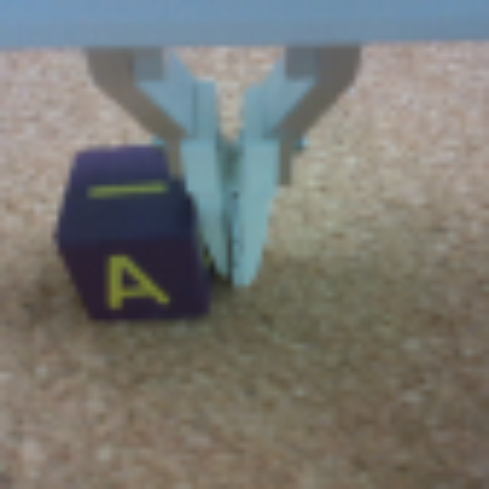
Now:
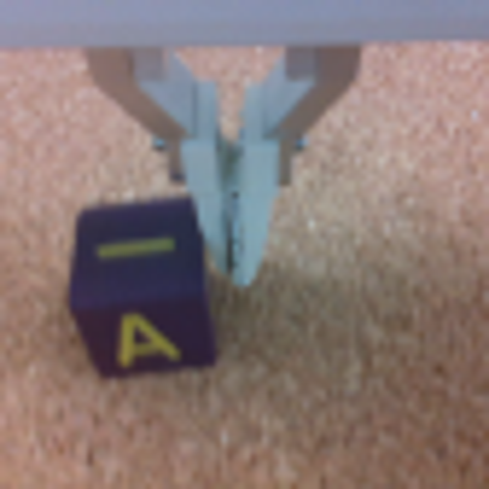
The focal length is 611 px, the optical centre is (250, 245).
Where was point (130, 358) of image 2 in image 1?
moved
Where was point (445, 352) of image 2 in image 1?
[276, 306]
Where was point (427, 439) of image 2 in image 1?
[240, 384]
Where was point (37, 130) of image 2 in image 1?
out of view
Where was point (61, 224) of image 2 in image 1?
out of view
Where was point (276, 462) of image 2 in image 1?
[89, 400]
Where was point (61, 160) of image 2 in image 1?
out of view
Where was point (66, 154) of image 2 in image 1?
out of view
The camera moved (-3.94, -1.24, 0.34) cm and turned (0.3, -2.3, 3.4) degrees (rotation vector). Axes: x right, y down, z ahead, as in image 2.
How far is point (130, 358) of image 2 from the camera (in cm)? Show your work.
In image 1: it moved, so can't triangulate
Estimated depth ~ 16.8 cm
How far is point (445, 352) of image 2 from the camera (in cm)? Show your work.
In image 1: (276, 306)
Lens distortion: small
Corrected for the turn = (276, 306) rotated by (-0.3, 2.3, -3.4) degrees = (304, 307)
Disparity in x = 304 - 445 = -141 px
Pixels from centre = 304 - 250 = 54 px
Depth = (focal length * move right - pixels from centre * move ahead) / disparity = (611 * (-3.94) - 54 * 0.34) / (-141) = (-2407.34 - 18.36) / (-141) = -2425.7 / (-141) = 17.2 cm
